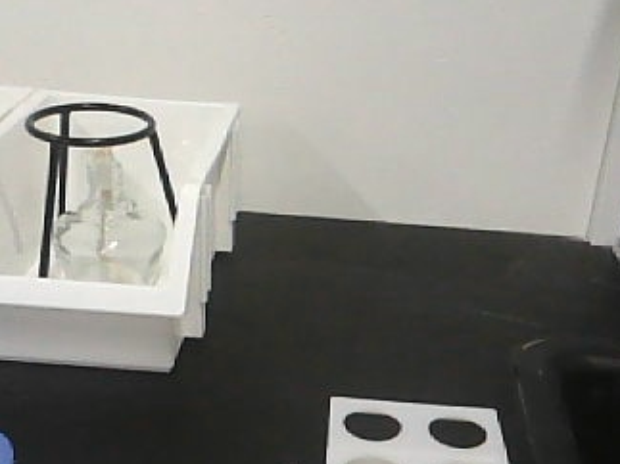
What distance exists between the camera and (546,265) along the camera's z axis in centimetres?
75.1

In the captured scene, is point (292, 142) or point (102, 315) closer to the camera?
point (102, 315)

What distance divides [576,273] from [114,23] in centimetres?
41.7

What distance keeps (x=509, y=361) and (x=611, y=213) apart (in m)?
0.230

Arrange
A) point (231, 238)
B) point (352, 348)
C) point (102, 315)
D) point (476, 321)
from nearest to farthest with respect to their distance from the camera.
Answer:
1. point (102, 315)
2. point (352, 348)
3. point (476, 321)
4. point (231, 238)

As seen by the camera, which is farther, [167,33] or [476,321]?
[167,33]

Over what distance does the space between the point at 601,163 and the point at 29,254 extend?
455mm

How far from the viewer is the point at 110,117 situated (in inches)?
25.62

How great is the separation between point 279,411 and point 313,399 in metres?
0.024

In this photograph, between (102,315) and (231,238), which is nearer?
(102,315)

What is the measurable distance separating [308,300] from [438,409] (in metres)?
0.296

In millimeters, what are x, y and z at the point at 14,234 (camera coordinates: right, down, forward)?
(-201, 2, 643)

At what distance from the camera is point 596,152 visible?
781mm

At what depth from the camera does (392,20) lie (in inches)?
29.71

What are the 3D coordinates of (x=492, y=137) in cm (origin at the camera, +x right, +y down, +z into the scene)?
(14.9, -7.7, 78.4)

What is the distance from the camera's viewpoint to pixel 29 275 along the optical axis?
0.644 m

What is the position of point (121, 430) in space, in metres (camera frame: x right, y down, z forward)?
(-0.105, 0.111, 0.523)

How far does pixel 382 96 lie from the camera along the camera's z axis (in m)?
0.778

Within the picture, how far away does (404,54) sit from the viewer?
0.764m

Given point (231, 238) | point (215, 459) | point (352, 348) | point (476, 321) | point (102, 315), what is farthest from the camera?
point (231, 238)

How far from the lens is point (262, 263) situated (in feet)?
2.393

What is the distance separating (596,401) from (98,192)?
350 mm

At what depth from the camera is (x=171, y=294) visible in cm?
53.7
